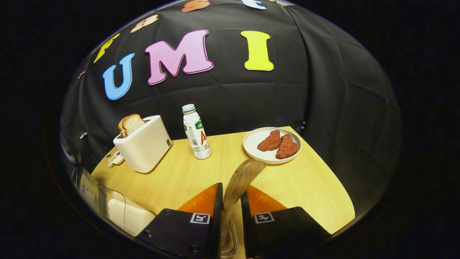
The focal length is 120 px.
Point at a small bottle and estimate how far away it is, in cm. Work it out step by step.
Pixel: (194, 133)
Edge pixels: (186, 134), (204, 129)
Span in the image = √((204 − 186)² + (134 − 129)²) = 19 px
True span ≈ 6.0 cm
Distance = focal length × true span / span in the image = 120 × 6.0 / 19 = 37.9 cm
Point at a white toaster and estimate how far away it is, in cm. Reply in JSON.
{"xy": [142, 145], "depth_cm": 31.0}
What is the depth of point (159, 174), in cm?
33.0
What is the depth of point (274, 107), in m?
0.63
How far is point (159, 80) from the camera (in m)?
0.47
